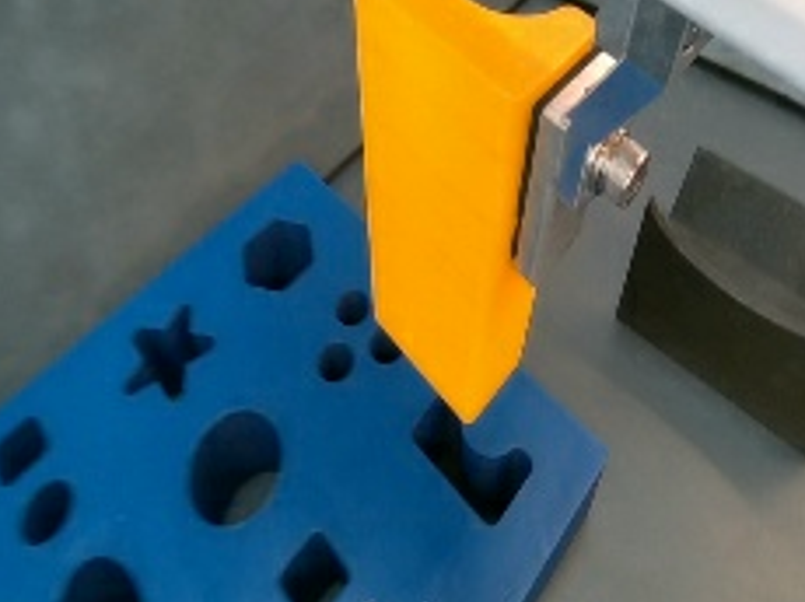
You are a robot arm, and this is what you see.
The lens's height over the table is 278 millimetres.
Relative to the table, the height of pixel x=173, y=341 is 42 millimetres.
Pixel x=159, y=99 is 76 millimetres above the table.
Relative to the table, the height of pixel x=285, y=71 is 56 millimetres.
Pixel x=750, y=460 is 0 millimetres above the table.
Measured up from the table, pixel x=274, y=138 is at 37 millimetres.
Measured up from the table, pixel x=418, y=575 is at 50 millimetres.
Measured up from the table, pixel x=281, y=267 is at 21 millimetres.
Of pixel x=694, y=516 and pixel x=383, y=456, pixel x=694, y=516 is lower.
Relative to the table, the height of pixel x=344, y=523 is 50 millimetres.
